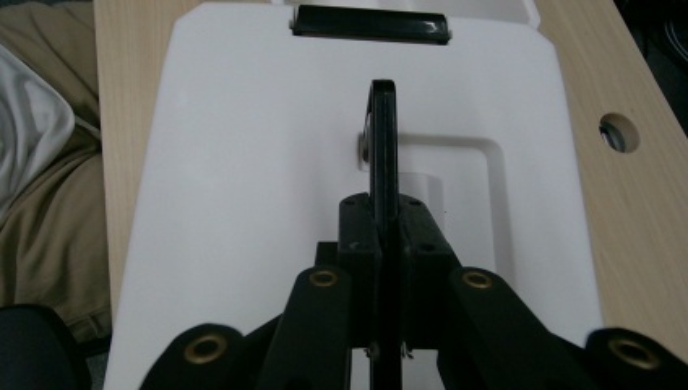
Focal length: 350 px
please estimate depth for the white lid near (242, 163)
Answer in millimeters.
120 millimeters
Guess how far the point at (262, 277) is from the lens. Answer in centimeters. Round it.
11 centimeters
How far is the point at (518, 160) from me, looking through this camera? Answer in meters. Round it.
0.13 meters
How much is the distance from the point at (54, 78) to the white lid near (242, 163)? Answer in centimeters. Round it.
43 centimeters
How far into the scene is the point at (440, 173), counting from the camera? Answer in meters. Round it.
0.13 meters
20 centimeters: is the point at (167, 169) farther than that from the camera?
nope
